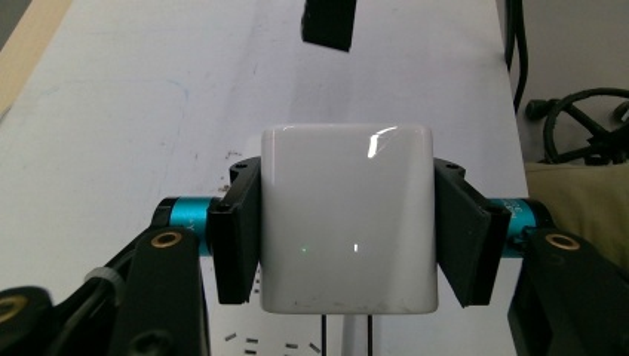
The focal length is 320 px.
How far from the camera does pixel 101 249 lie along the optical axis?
0.27 m

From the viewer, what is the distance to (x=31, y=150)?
1.047 ft

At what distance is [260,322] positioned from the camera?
0.20 metres

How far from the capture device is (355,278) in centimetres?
7.6

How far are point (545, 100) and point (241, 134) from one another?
1.03 metres

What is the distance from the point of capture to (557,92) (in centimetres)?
101.5

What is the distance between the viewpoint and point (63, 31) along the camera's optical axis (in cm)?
38.5

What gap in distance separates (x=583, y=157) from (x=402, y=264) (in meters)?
1.01

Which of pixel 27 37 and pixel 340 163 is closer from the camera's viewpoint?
pixel 340 163

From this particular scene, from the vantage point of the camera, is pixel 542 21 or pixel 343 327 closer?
pixel 343 327

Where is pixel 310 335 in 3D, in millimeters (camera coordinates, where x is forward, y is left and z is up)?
(196, 2, -97)

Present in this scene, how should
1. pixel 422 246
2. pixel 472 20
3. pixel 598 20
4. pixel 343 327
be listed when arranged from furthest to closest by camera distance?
pixel 598 20
pixel 472 20
pixel 343 327
pixel 422 246

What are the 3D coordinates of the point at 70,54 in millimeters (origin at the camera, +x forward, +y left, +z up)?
(368, 281, 143)

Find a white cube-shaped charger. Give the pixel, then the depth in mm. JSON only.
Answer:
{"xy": [346, 226], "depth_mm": 75}

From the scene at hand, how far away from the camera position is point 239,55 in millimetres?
334

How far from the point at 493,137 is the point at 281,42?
22.3cm

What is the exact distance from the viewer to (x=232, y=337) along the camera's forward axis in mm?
201

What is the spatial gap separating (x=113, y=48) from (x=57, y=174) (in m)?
0.16
